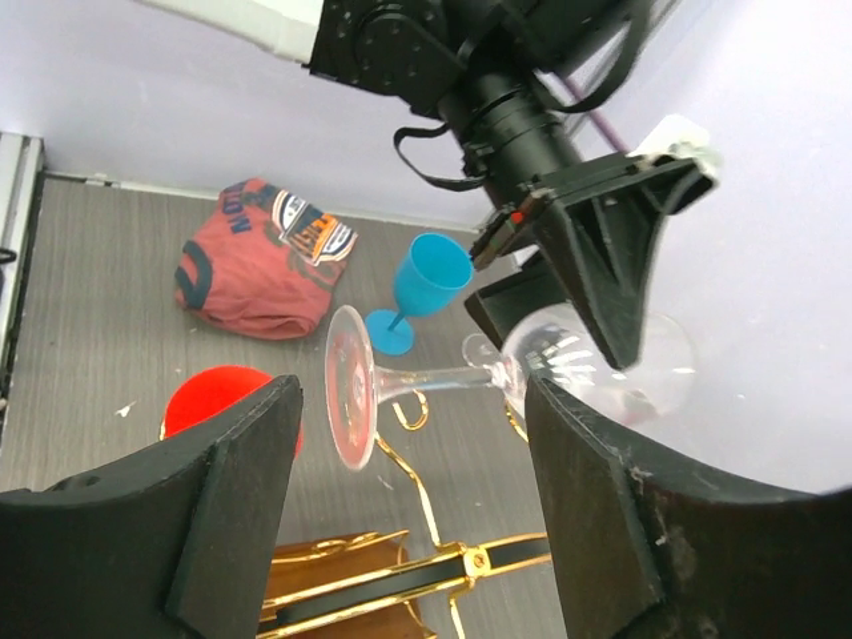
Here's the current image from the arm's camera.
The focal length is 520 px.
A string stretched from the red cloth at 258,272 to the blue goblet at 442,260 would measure 9.0 inches.
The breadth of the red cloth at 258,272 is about 7.2 inches.
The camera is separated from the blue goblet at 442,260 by 25.9 inches.
